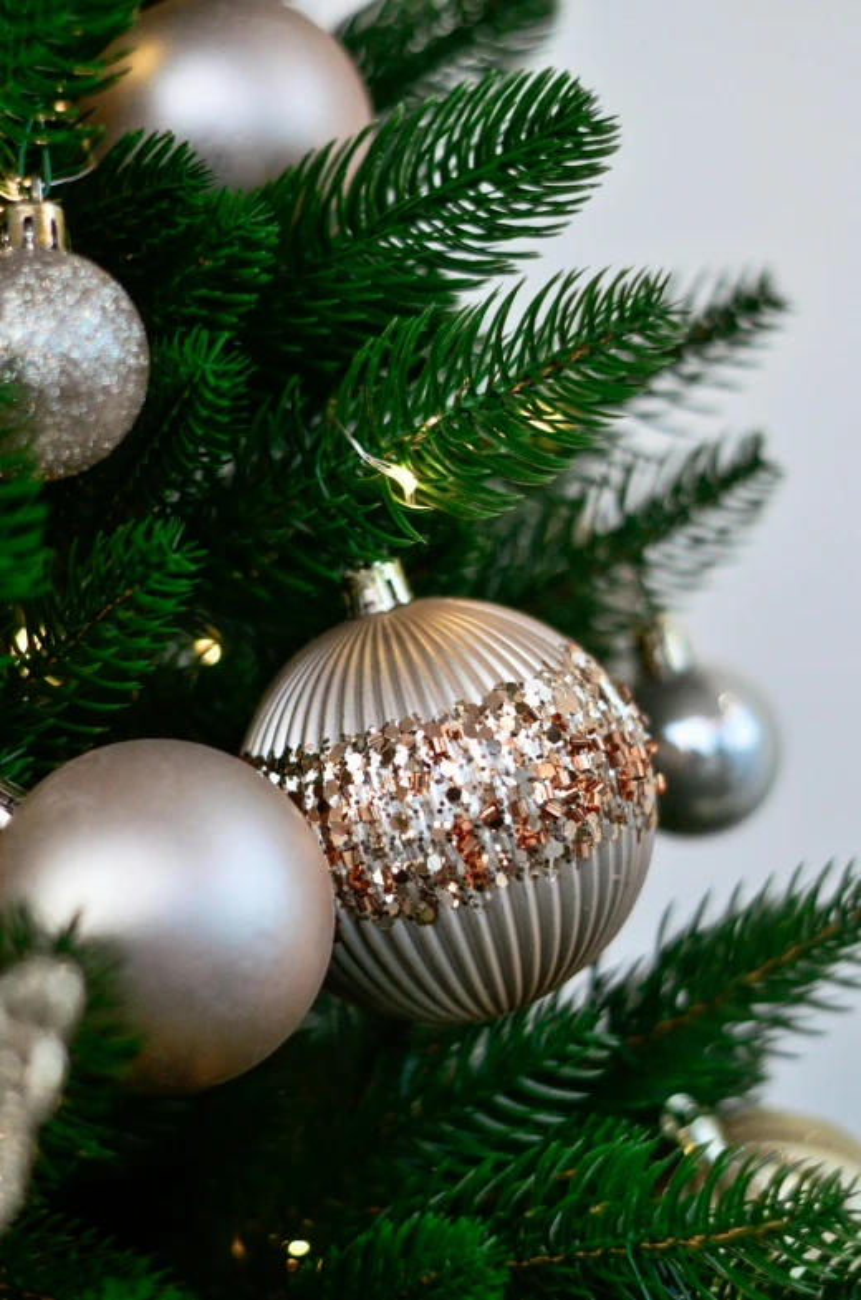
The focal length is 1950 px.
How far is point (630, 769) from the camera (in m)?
0.378
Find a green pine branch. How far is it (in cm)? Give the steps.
Position in the image: (424, 209)
Opposite edges: (252, 325), (593, 96)
Size in pixels = sqrt((593 - 252)^2 + (325 - 96)^2) = 411 px
Physical size: about 8.3 cm
Distance from the camera = focal length * physical size / size in pixels = 1950 * 8.3 / 411 = 39.4 cm
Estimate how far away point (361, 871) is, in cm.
36.2
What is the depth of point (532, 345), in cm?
37.1
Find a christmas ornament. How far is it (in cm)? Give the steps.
Position in the image: (461, 799)
Opposite edges: (375, 567), (537, 997)
Size in pixels = sqrt((537 - 375)^2 + (997 - 567)^2) = 460 px
Physical size: about 8.7 cm
Distance from the camera = focal length * physical size / size in pixels = 1950 * 8.7 / 460 = 36.9 cm
